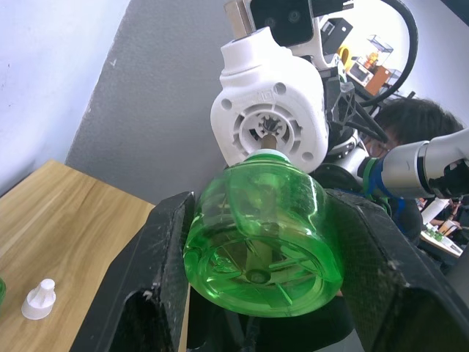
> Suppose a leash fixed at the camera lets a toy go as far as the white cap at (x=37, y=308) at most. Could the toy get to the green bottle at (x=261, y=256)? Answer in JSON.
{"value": "yes"}
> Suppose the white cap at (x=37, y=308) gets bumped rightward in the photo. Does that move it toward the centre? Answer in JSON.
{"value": "yes"}
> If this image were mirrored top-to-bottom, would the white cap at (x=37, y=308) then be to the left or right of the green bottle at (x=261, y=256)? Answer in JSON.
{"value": "left"}
